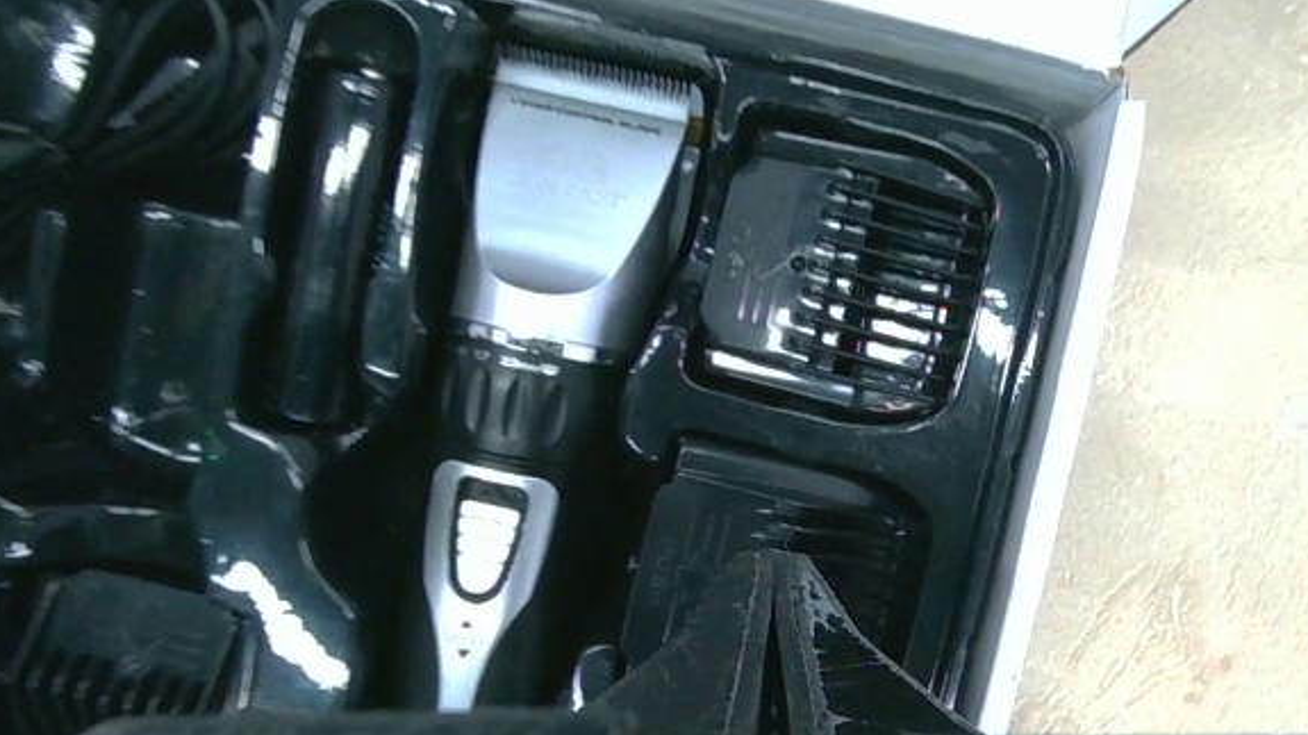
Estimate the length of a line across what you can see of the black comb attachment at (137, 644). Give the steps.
True span: about 4.6 cm
Endpoints: (8, 686), (233, 614)
Apparent span = sqrt((233 - 8)^2 + (686 - 614)^2) = 236 px
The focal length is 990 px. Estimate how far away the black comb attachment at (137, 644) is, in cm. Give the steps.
Distance from the camera = focal length * true span / apparent span = 990 * 4.6 / 236 = 19.3 cm
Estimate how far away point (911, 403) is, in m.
0.190
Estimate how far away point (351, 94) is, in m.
0.182
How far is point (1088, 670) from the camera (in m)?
0.240
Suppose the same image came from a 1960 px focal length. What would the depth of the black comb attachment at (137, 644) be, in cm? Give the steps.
Distance from the camera = focal length * true span / apparent span = 1960 * 4.6 / 236 = 38.2 cm
